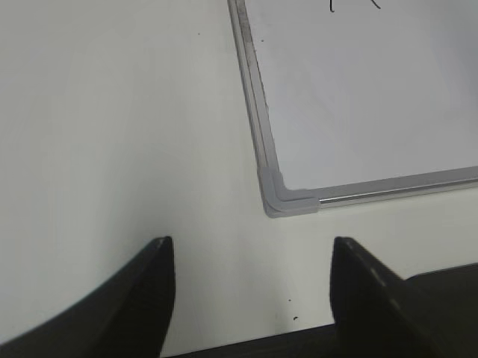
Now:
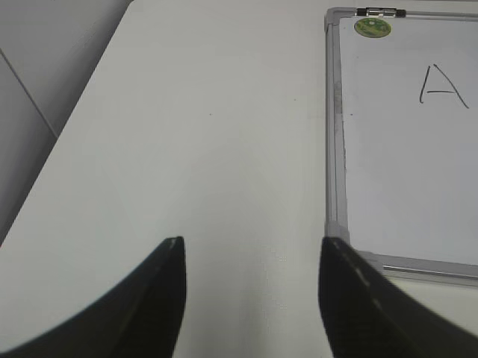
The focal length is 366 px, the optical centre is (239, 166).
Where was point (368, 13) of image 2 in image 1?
out of view
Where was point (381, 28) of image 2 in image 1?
out of view
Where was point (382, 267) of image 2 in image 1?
[319, 201]
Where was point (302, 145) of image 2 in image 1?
[216, 88]
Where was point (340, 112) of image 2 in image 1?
[250, 41]
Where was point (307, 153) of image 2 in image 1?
[224, 96]
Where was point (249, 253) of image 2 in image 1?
[185, 223]
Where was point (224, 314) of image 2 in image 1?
hidden
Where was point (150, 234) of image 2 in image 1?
[71, 230]
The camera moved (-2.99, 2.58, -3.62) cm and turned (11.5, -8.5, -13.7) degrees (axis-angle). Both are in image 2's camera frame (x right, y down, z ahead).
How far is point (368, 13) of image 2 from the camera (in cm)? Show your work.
Same point in image 1: out of view, so can't triangulate
Estimated depth ≈ 61.1 cm
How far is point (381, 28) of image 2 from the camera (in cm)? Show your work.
Same point in image 1: out of view, so can't triangulate
Estimated depth ≈ 58.6 cm
